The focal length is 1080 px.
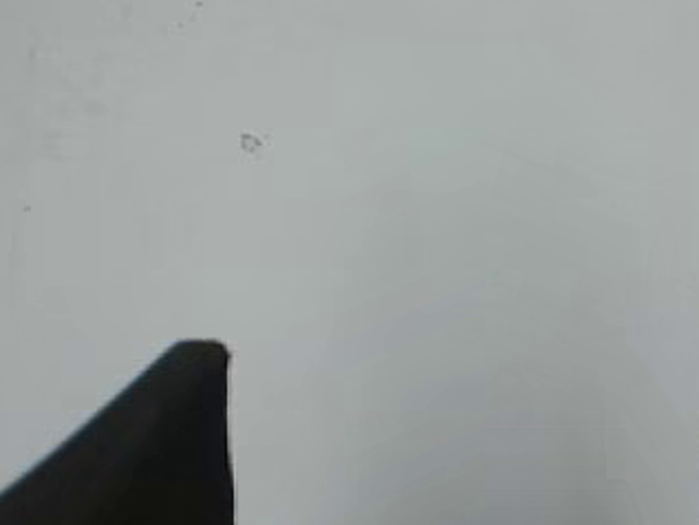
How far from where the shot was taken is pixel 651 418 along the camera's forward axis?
0.349 meters

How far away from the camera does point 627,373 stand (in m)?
0.357

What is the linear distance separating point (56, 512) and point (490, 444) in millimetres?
269

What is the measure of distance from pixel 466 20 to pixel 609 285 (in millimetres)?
135

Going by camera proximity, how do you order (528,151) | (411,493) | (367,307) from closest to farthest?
(411,493) → (367,307) → (528,151)

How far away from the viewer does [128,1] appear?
44.8 cm

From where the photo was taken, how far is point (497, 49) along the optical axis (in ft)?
1.426

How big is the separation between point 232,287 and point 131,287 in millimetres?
33

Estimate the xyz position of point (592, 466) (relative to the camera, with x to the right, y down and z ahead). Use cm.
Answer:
(7.7, 6.5, 34.1)

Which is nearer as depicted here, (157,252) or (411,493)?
(411,493)

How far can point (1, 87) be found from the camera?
42.4cm

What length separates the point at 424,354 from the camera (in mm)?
363

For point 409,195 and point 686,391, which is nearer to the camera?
point 686,391

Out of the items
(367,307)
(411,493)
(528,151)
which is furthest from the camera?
(528,151)

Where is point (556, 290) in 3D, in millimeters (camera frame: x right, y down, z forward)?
(72, 10, 374)

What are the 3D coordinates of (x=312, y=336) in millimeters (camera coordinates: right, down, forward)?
(-12, 24, 367)

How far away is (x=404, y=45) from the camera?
43.6 centimetres

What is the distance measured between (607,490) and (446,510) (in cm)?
5.1

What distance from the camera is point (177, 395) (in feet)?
0.343

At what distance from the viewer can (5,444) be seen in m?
0.349

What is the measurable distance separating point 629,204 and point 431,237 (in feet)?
0.250

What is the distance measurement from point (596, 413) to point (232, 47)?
0.204 metres
